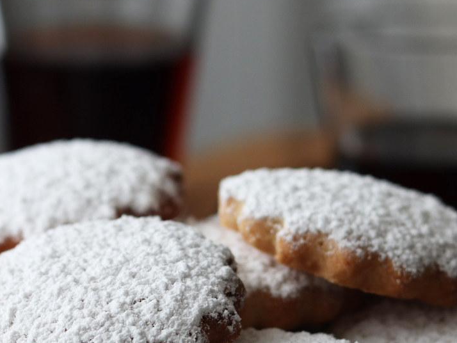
### How far off is the glass tumbler of dark tea located at (x=96, y=55) from the dark amber liquid in glass located at (x=98, y=86)?
10 mm

### Depth estimate for the glass tumbler of dark tea located at (x=96, y=55), please.
a. 1924 mm
b. 3918 mm
c. 464 mm
d. 945 mm
c

### From the camera, how far is the dark amber liquid in glass located at (x=98, y=86)?
a. 460 mm
b. 291 mm
a

### Which one is more in the foreground, pixel (x=390, y=158) or pixel (x=324, y=184)?
a. pixel (x=324, y=184)
b. pixel (x=390, y=158)
a

### Tell me how far into the scene pixel (x=118, y=198) sits, measured from the camera.
a. 1492 mm
b. 328 mm
c. 700 mm
d. 3180 mm
b

### Depth reading at pixel (x=138, y=187)?
a. 598 mm
b. 331 mm
c. 183 mm
b

### Please estimate how far pixel (x=118, y=198) lies from pixel (x=324, y=184).
a. 44 mm
b. 27 mm
c. 70 mm
d. 17 mm
a

